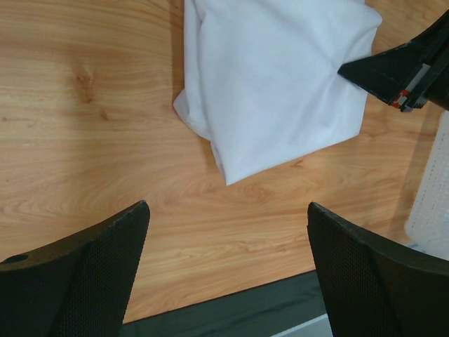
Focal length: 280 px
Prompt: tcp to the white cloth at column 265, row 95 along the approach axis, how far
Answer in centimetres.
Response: 17.5 centimetres

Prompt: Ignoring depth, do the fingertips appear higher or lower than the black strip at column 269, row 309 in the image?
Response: higher

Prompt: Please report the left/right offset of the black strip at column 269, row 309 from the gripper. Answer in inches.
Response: right: 2.7 inches

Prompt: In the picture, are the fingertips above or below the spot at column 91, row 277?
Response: above

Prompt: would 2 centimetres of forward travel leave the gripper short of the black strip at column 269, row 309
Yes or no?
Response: yes

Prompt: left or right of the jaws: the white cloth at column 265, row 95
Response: right

